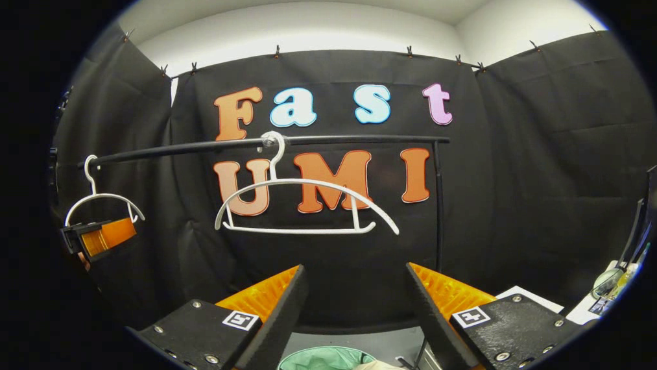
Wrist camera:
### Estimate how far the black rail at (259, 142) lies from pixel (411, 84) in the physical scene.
about 108.4 cm

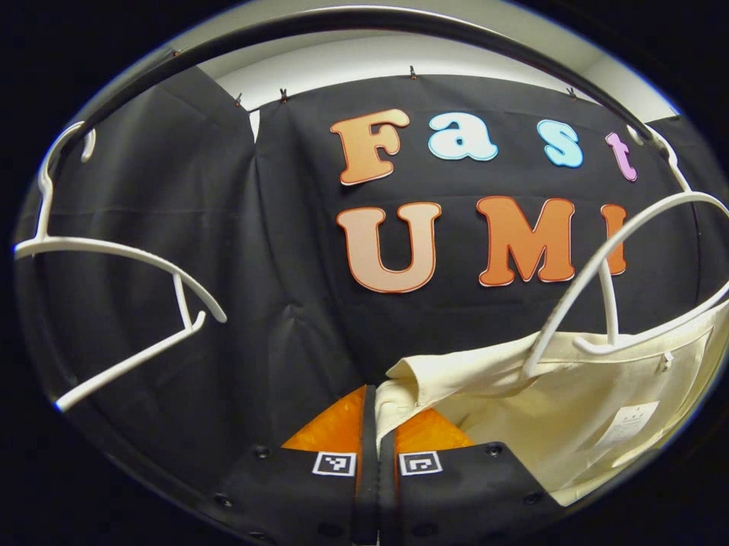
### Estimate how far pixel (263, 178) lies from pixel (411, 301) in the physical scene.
about 78.2 cm

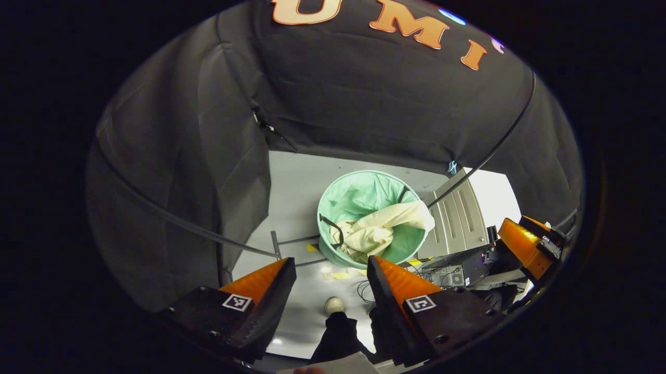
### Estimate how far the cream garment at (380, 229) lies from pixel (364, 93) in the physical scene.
about 80.7 cm

